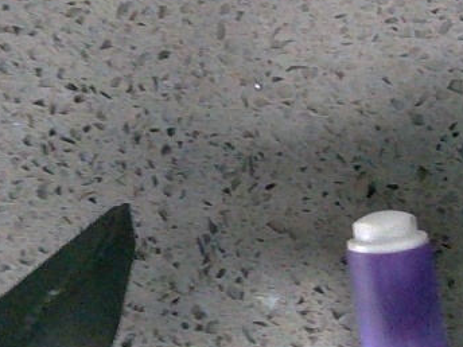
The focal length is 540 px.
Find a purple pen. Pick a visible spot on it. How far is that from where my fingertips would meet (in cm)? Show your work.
Where the fingertips would meet: pixel (321, 230), depth ~ 10.2 cm
Purple pen: pixel (389, 253), depth ~ 9.7 cm
Forward = object depth - fingertip depth = 9.7 - 10.2 = -0.5 cm
Right of the fingertips ~ 1.2 cm
Down from the fingertips ~ 0.3 cm
Straight-line distance = sqrt(forward**2 + right**2 + down**2) = sqrt((-0.5)**2 + 1.2**2 + 0.3**2) = 1.3 cm
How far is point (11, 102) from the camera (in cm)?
12.4
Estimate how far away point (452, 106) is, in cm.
11.2
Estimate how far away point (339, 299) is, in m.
0.110
